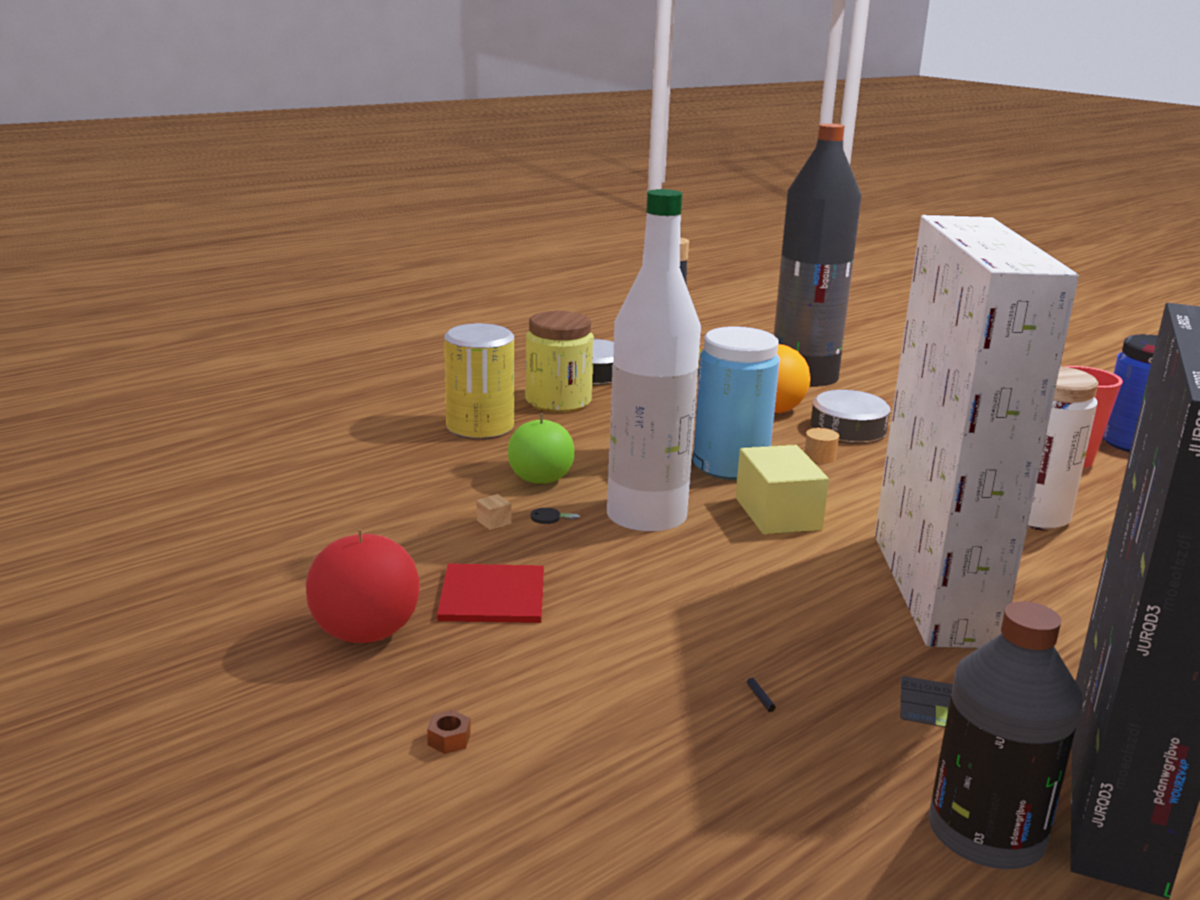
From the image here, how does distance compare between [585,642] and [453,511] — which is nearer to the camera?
[585,642]

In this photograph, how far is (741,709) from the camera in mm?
792

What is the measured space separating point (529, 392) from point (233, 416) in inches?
13.02

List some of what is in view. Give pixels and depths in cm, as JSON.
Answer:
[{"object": "cylinder", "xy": [821, 445], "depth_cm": 118.6}]

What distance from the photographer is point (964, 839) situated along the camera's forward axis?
2.172ft

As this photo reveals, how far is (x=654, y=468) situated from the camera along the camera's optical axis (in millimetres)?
1012

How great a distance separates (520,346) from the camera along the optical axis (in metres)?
1.521

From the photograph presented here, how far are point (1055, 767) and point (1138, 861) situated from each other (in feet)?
0.240

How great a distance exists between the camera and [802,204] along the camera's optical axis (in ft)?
4.382

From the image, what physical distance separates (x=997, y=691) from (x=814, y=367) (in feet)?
2.664

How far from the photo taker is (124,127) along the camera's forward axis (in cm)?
323.3

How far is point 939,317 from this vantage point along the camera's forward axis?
2.850ft

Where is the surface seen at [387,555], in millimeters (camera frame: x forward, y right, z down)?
(830, -156, 77)

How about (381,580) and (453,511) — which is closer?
(381,580)

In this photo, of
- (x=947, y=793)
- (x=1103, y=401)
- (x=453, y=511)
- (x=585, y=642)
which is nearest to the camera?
(x=947, y=793)

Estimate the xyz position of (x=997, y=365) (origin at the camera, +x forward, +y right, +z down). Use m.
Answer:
(0.784, 0.275, -0.058)

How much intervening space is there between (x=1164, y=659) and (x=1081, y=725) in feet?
0.521

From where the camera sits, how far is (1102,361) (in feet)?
5.077
